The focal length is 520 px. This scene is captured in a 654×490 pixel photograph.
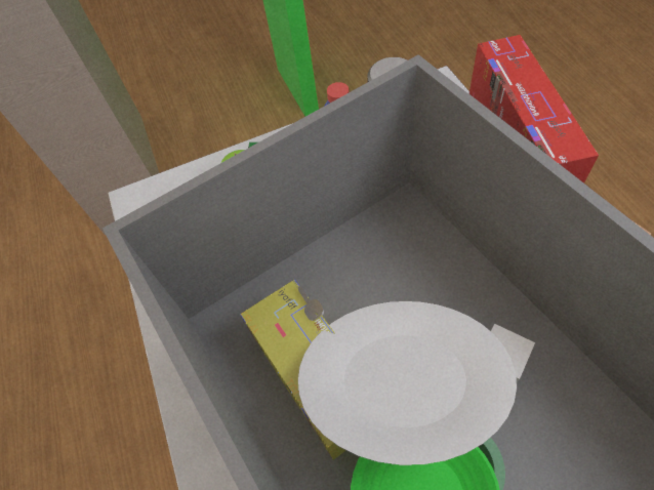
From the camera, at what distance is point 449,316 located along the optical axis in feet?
1.929

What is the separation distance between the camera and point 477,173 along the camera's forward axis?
0.610 m

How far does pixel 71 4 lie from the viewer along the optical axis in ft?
4.833

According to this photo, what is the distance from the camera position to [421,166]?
71.9 cm

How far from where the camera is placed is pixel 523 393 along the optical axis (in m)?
0.602

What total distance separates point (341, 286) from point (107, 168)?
114.2 centimetres

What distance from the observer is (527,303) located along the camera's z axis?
2.164ft

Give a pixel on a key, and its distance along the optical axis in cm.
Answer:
(312,307), 59.8 cm

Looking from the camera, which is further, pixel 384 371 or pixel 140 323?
pixel 140 323

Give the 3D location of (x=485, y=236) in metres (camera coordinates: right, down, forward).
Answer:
(0.206, -0.011, 0.671)

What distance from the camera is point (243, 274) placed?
27.35 inches

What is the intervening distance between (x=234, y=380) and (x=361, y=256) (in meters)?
0.236

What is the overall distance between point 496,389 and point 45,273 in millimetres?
1649

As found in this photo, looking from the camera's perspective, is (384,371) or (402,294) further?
(402,294)

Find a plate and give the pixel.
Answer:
(407, 382)

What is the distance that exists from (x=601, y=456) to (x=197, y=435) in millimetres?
454

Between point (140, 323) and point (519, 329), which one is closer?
point (519, 329)

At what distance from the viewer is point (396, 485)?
53.4 centimetres

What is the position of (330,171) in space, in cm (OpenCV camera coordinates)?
(0.5, -9.2, 64.6)
